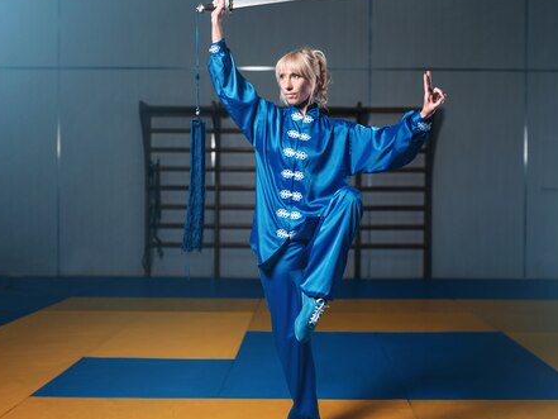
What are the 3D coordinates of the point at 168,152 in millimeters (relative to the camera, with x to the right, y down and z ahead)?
(-1270, -659, 7152)

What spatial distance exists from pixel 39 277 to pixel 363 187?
383 centimetres

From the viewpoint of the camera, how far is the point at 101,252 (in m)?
7.21

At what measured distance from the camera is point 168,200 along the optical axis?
714 cm

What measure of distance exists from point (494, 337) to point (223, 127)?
4.10m

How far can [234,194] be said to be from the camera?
23.5 ft

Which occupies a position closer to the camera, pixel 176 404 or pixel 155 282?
pixel 176 404

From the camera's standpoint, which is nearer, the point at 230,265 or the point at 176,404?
the point at 176,404

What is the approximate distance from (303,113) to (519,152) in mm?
5425

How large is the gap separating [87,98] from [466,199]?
4.54 m

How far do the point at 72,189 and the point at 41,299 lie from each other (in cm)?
190

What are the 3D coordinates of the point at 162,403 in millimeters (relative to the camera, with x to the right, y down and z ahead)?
(-525, 875, 2802)

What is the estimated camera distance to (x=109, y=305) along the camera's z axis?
5345 mm

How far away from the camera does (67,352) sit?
12.3 feet

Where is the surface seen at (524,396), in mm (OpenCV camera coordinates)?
(1160, 885, 2863)

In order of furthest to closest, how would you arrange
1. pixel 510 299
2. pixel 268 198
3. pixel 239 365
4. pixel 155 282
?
pixel 155 282 > pixel 510 299 > pixel 239 365 > pixel 268 198

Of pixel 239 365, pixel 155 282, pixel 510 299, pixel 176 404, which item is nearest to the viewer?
pixel 176 404

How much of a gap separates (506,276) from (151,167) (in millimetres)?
4263

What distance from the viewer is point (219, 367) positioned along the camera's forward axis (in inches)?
134

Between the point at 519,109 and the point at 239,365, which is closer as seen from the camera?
the point at 239,365

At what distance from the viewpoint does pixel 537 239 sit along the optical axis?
699cm

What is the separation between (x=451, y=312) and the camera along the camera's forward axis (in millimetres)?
5043

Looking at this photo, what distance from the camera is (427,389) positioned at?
301 centimetres
